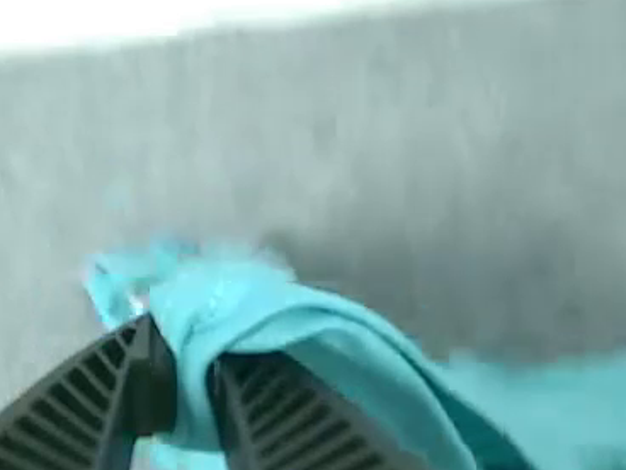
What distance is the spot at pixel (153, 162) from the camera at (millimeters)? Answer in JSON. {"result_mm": 431}
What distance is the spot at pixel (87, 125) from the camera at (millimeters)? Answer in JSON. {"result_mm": 447}
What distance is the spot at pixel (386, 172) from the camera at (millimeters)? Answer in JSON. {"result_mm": 414}
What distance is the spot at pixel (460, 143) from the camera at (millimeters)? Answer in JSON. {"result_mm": 417}
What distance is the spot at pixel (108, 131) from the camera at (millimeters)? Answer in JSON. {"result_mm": 443}
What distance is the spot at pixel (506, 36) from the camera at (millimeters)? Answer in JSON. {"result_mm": 441}
